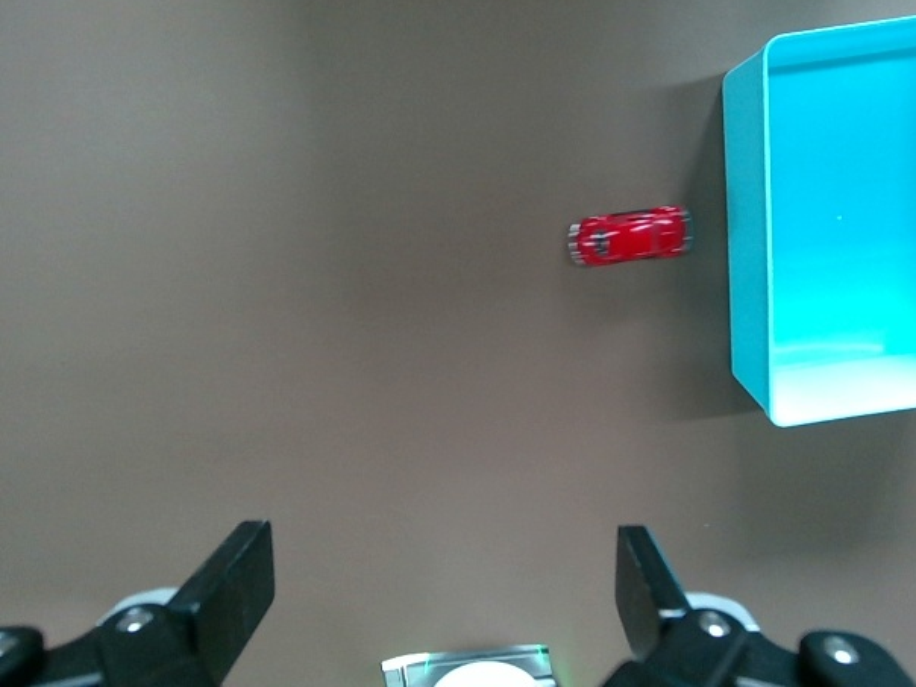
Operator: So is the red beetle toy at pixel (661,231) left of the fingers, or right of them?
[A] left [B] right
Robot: B
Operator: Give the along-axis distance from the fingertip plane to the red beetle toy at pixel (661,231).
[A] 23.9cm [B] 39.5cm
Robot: B
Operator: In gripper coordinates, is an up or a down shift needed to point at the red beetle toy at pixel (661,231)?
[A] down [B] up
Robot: B
